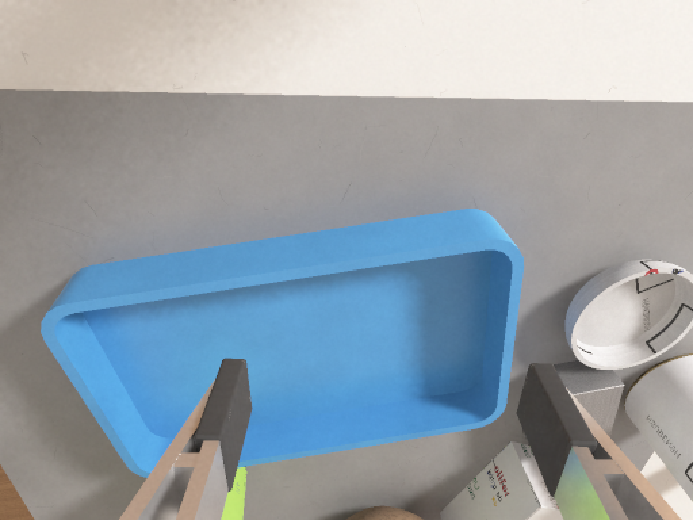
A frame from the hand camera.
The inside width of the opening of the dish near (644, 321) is 2.9 inches.
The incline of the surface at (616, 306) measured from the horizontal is 0 degrees.
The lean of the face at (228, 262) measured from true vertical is 0 degrees.
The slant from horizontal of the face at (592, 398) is 1 degree.
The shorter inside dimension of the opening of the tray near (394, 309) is 5.1 inches.
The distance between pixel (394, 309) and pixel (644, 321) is 6.6 inches.
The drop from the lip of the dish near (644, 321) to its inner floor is 0.6 inches.
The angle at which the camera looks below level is 56 degrees.
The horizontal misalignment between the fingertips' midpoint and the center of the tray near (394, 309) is 3.9 inches.
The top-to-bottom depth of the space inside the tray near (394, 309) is 1.0 inches.
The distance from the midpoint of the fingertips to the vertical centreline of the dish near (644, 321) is 7.8 inches.
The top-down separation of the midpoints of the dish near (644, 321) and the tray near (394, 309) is 7.8 inches.
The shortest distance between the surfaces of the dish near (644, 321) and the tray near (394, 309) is 1.7 inches.
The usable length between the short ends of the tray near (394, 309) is 8.7 inches.
